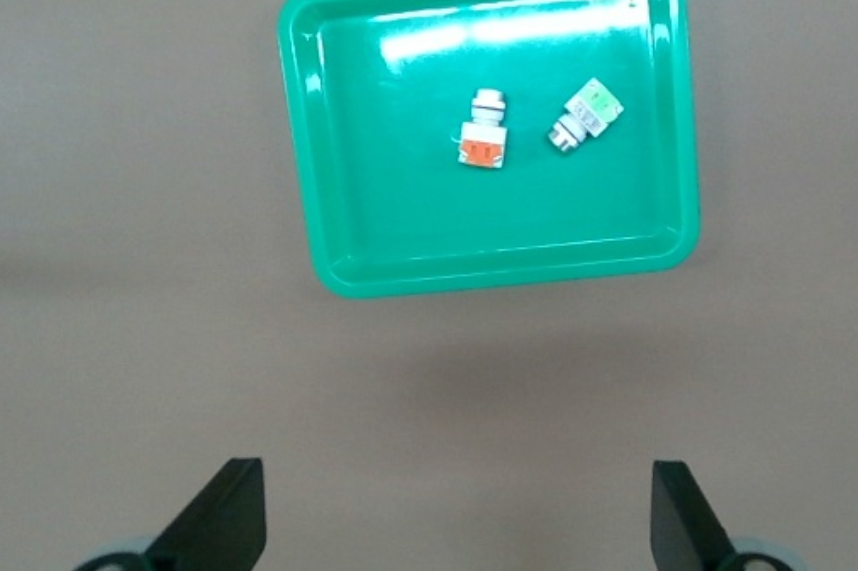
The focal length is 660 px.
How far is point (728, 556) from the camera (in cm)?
11.4
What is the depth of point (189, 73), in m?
0.57
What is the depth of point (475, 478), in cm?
62.6
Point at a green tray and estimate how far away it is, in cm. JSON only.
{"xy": [389, 58], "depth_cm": 56.5}
